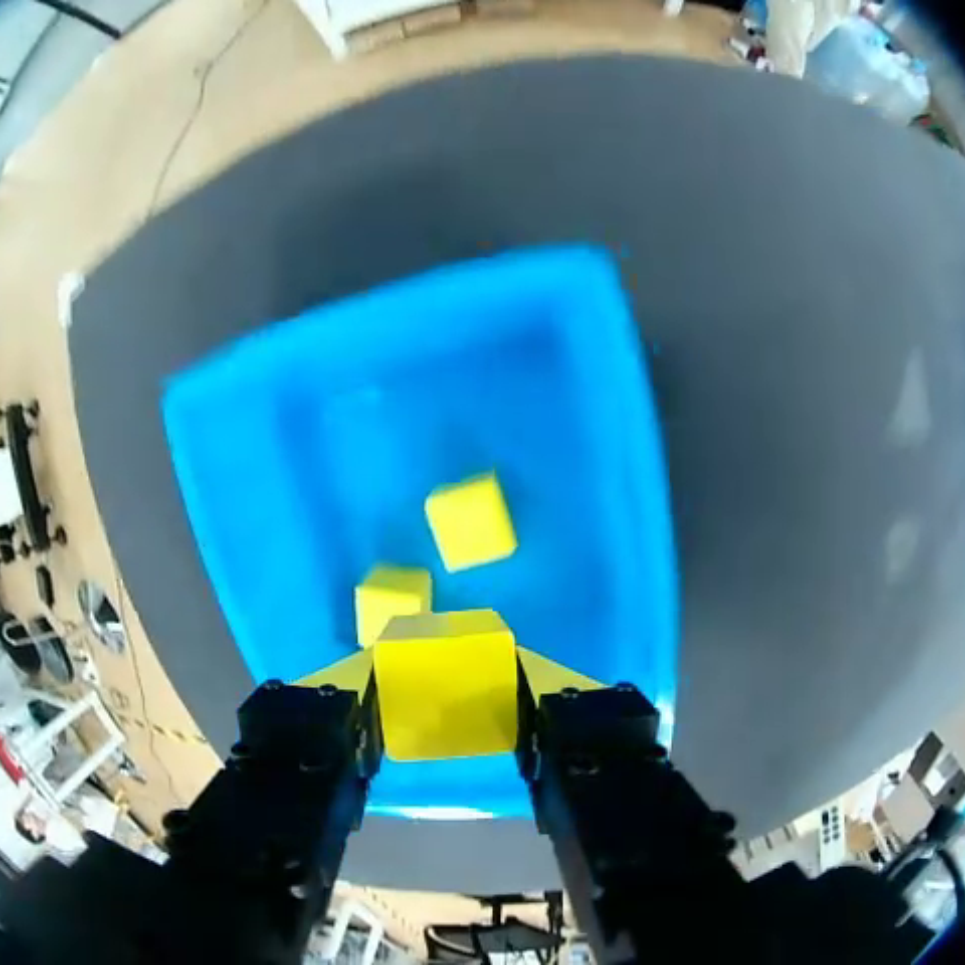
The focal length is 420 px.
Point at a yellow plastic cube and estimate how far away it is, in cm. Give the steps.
Position in the image: (395, 592)
Endpoints: (356, 606), (429, 606)
Apparent span = 429 − 356 = 73 px
Actual span ≈ 3.4 cm
Depth = focal length × actual span / apparent span = 420 × 3.4 / 73 = 19.6 cm
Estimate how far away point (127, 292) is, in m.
0.205
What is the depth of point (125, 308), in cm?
20.8
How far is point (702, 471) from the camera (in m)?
0.183
